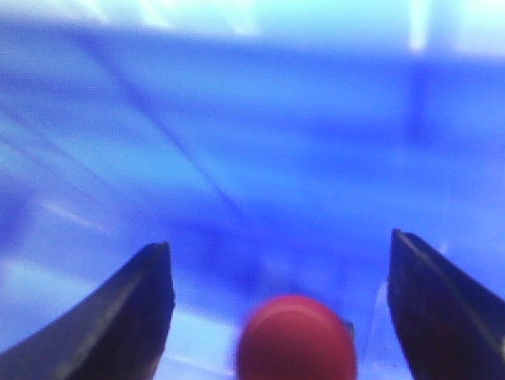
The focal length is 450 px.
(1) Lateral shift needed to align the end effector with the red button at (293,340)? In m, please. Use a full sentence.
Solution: To be in line with the red button at (293,340), the fingertips should slide 0.004 m to the right.
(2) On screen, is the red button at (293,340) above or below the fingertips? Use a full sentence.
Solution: In the image, the red button at (293,340) is below the fingertips.
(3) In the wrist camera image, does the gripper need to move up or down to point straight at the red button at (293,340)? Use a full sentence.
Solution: For pointing at the red button at (293,340), the required shift in the wrist image is down.
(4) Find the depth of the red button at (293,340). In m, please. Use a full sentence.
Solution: Seen from the camera, the red button at (293,340) lies at a depth of 0.146 m.
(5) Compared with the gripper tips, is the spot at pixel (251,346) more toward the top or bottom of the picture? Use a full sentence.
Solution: The spot at pixel (251,346) is nearer the bottom of the picture than the gripper tips.
